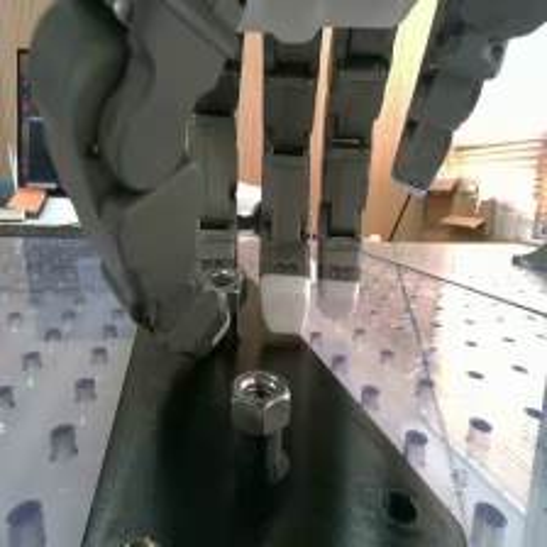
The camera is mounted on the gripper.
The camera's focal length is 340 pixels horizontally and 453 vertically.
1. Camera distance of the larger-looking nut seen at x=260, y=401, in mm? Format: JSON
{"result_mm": 70}
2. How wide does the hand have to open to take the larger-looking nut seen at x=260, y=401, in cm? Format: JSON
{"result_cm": 1.2}
